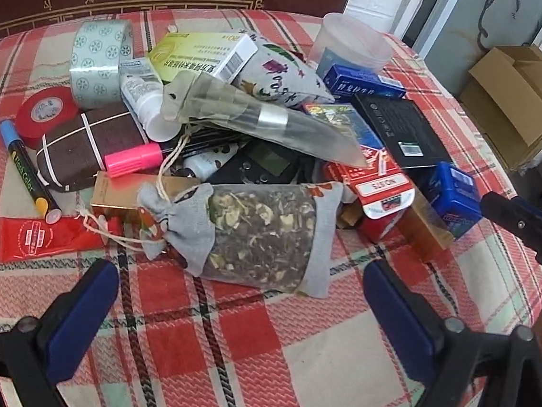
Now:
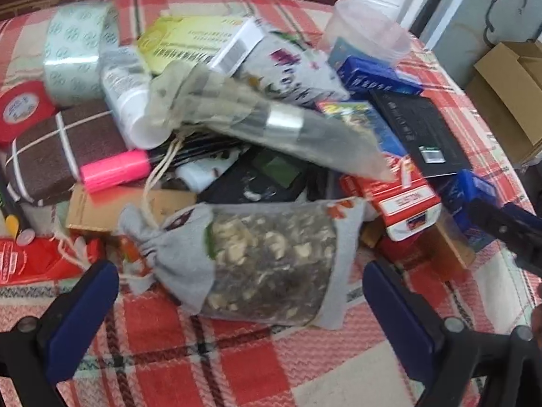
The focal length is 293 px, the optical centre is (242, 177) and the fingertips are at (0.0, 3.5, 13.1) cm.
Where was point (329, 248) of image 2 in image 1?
[310, 220]
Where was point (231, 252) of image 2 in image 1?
[228, 218]
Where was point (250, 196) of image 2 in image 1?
[246, 181]
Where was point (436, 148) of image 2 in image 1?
[415, 143]
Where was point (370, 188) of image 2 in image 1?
[348, 174]
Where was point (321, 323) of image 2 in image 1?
[307, 290]
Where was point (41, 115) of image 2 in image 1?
[65, 116]
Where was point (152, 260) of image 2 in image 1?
[164, 226]
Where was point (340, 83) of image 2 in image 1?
[325, 88]
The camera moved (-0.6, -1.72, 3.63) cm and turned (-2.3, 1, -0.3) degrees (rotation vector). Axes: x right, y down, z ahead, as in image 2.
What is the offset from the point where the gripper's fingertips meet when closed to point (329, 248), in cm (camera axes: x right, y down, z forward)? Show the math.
Match in image 1: (310, 220)
Lens distortion: small
With the camera's turn undone = (310, 220) rotated by (2.3, -1, 0.3) degrees = (304, 208)
Parallax in y = 208 − 248 = -40 px
Pixels from centre = 208 − 177 = 31 px
Depth = (focal length × move down − pixels from centre × move ahead) ÷ parallax = (293 × (-1.72) − 31 × 3.63) ÷ (-40) = (-503.96 − 112.53) ÷ (-40) = -616.49 ÷ (-40) = 15.4 cm
Right of the camera ≈ 4.8 cm
Down from the camera ≈ 3.9 cm
From the fingertips = (right, down, depth) − fingertips = (4.8, 3.9, 15.4) − (0.0, 3.5, 13.1) = (4.8, 0.4, 2.3) cm
Between the fingers? no
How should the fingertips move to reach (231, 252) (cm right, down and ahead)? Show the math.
Match in image 1: (228, 218)
Lens distortion: small
With the camera's turn undone = (228, 218) rotated by (2.3, -1, 0.3) degrees = (223, 206)
Parallax in y = 206 − 252 = -46 px
Pixels from centre = 206 − 177 = 29 px
Depth = (focal length × move down − pixels from centre × move ahead) ÷ parallax = (293 × (-1.72) − 29 × 3.63) ÷ (-46) = (-503.96 − 105.27) ÷ (-46) = -609.23 ÷ (-46) = 13.2 cm
Right of the camera = (x − centre x) × depth ÷ focal length = (231 − 242) × 13.2 ÷ 293 = -0.5 cm
Down from the camera = (y − centre y) × depth ÷ focal length = (252 − 177) × 13.2 ÷ 293 = 3.4 cm
From the fingertips = (right, down, depth) − fingertips = (-0.5, 3.4, 13.2) − (0.0, 3.5, 13.1) = (-0.5, -0.1, 0.1) cm
Between the fingers? yes
